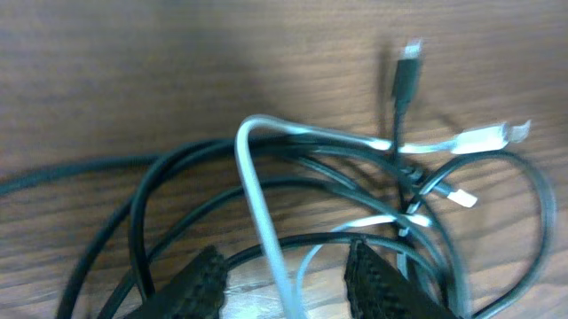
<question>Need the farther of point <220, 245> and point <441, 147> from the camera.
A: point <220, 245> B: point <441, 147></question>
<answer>B: point <441, 147></answer>
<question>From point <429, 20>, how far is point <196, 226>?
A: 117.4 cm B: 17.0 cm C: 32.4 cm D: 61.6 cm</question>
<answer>B: 17.0 cm</answer>
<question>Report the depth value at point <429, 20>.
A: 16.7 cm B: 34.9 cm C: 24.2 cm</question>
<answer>A: 16.7 cm</answer>
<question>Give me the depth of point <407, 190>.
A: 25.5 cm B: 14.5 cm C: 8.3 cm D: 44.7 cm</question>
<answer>B: 14.5 cm</answer>
